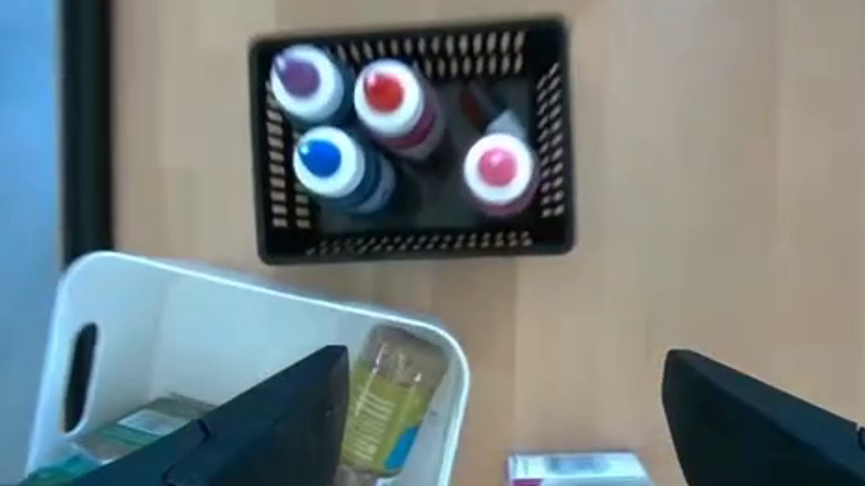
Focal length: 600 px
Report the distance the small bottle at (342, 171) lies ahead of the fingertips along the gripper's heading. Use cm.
15.4
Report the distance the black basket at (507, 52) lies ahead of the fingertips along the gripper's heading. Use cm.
22.7
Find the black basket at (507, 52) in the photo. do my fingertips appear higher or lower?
lower
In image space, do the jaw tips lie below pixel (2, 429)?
no
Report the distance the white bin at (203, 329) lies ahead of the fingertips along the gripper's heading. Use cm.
22.6
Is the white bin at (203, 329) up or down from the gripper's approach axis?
down
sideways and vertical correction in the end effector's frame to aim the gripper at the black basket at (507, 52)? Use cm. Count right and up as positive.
(1.9, 5.5)
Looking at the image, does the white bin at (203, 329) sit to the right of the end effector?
no
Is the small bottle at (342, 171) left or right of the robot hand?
left
